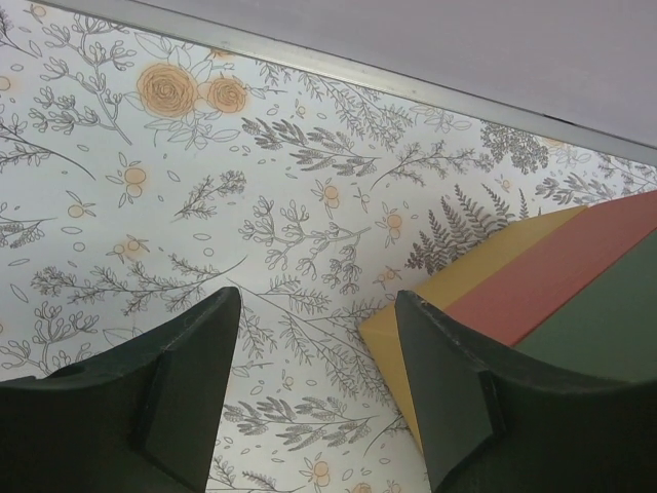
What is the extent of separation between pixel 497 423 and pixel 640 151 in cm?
53.3

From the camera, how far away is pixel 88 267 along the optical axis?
25.2cm

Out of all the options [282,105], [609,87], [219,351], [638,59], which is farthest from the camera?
[609,87]

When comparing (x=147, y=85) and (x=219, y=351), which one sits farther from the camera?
(x=147, y=85)

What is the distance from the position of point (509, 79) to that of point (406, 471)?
349mm

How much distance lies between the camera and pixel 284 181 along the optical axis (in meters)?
0.30

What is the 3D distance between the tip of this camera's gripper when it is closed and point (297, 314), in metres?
0.15

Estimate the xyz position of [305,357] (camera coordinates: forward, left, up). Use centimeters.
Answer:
(29.1, 1.1, -7.8)

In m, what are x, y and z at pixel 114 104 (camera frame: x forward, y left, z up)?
(0.267, 0.138, 0.098)

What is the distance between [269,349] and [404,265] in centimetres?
12.6

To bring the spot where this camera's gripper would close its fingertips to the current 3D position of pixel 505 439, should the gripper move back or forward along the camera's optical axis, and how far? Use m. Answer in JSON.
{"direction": "back", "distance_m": 0.085}

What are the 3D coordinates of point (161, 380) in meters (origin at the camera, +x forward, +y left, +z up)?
(0.081, 0.032, -0.026)

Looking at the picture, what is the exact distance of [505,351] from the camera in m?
0.09

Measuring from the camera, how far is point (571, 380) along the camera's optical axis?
68 mm

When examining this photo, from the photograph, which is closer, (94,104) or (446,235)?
(94,104)

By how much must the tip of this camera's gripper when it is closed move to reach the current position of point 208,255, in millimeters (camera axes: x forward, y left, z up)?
(127, 75, 15)

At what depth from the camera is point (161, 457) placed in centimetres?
8.2

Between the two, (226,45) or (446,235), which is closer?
(226,45)

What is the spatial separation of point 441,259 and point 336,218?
0.325ft

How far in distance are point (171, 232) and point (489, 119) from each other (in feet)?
1.01

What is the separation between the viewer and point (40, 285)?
0.796 feet

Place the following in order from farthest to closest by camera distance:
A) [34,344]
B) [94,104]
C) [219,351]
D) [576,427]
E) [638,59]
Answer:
[638,59] > [94,104] > [34,344] > [219,351] > [576,427]

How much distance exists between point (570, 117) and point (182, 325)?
1.520ft

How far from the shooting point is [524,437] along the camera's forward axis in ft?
0.19

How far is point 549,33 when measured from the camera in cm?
31.0

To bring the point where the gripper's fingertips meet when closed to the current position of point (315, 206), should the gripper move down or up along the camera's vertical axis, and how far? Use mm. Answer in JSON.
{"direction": "up", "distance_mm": 51}

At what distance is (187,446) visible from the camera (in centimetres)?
9.7
